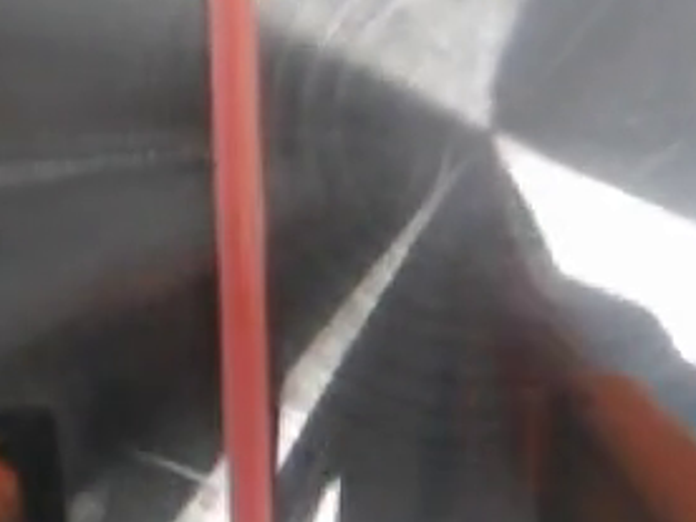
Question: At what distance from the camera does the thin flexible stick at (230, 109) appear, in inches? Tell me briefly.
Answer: In camera coordinates, the thin flexible stick at (230, 109) has a depth of 5.5 inches.

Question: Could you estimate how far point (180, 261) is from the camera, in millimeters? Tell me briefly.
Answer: The depth of point (180, 261) is 141 millimeters.

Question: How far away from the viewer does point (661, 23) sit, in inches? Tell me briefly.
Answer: From the lens, point (661, 23) is about 5.5 inches away.

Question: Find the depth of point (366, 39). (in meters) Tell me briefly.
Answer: The depth of point (366, 39) is 0.139 meters.

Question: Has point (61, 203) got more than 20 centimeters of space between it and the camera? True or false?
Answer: false

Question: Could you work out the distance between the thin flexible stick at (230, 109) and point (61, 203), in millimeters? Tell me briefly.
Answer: The thin flexible stick at (230, 109) and point (61, 203) are 22 millimeters apart.

